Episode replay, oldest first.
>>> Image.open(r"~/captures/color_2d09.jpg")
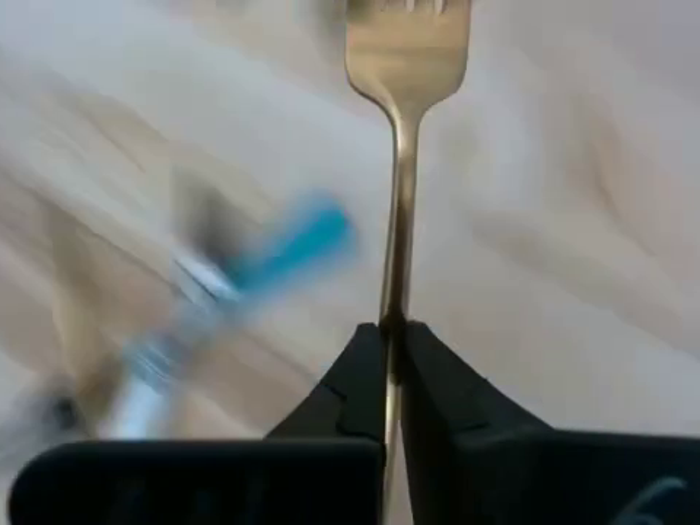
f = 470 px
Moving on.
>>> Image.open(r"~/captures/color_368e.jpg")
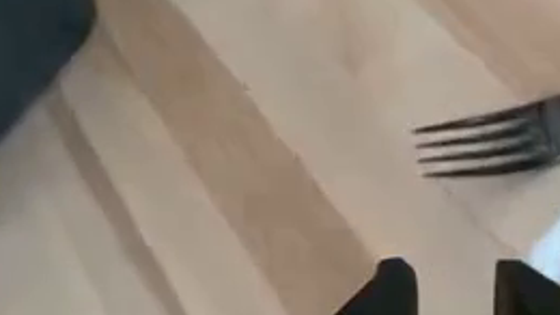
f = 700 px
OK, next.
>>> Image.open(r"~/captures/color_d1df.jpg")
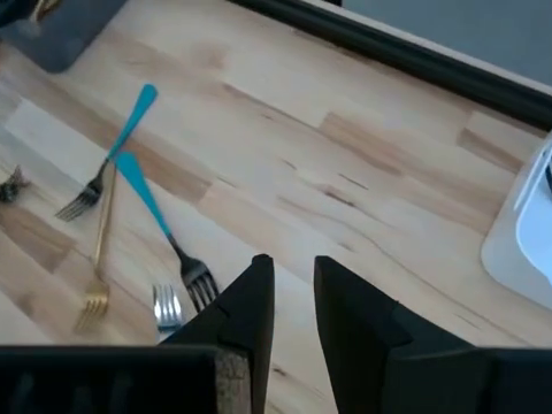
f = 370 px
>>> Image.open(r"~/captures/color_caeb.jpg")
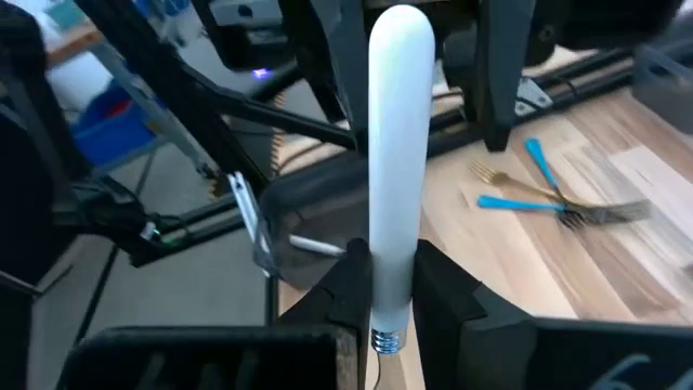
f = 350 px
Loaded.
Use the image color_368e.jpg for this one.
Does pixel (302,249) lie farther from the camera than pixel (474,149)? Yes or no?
yes
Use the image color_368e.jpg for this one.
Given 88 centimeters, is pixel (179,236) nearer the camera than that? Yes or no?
yes
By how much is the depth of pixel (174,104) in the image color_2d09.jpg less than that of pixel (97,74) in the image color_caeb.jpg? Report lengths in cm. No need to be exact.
234 centimeters
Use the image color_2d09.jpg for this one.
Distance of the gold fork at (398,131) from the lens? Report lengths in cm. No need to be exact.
11 centimeters
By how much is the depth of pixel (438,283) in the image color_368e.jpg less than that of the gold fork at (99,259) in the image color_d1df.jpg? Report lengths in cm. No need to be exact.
9 centimeters
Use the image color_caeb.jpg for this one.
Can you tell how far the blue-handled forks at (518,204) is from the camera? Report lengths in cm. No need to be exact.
43 centimeters
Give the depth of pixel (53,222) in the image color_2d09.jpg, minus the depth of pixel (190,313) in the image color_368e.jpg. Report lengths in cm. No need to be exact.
-12 centimeters
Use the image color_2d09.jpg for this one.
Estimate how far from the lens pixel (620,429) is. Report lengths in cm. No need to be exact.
16 centimeters
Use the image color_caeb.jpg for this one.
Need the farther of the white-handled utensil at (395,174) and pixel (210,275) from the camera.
pixel (210,275)
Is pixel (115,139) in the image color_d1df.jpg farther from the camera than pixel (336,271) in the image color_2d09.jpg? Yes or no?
yes
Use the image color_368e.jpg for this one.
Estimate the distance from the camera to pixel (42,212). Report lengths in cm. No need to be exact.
43 centimeters
